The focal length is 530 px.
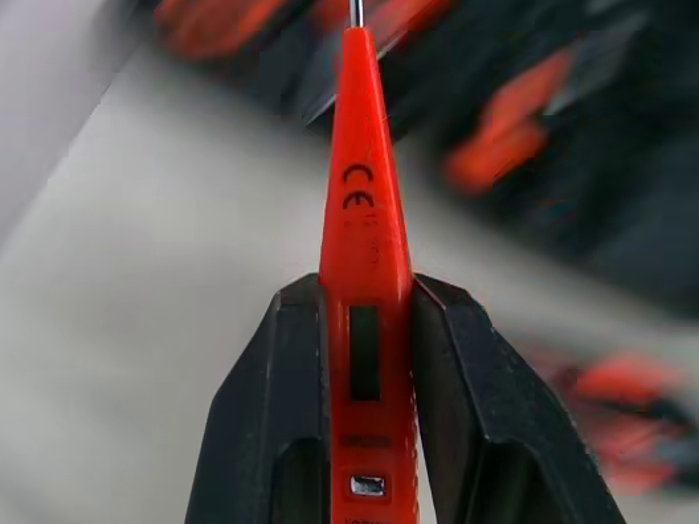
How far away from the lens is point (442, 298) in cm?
8.4

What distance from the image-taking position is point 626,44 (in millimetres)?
213

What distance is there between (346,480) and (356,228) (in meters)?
0.043

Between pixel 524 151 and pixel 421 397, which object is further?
pixel 524 151

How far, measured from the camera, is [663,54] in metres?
0.212

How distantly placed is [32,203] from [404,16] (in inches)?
6.45

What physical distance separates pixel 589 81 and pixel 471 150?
0.059m

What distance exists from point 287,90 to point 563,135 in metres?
0.104

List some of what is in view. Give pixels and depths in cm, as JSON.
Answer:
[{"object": "slim all-orange plastic screwdriver", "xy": [363, 209], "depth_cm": 9.0}]

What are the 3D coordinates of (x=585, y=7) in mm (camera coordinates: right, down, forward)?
(96, -104, 217)

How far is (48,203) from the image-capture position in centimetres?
19.7

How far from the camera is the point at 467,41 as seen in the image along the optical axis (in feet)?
0.675

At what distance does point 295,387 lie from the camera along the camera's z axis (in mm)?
64

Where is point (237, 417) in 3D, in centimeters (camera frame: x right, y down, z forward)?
(-1.3, 1.9, 6.2)

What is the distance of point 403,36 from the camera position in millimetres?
206

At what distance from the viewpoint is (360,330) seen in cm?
8.8

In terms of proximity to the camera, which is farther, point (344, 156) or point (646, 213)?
point (646, 213)

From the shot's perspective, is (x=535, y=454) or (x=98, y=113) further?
(x=98, y=113)
